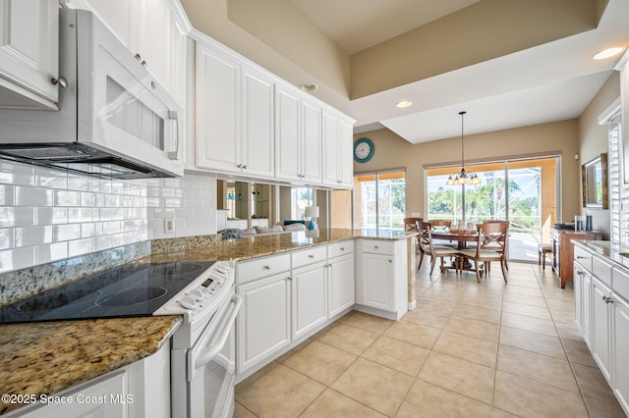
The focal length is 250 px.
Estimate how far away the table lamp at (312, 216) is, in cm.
377.5
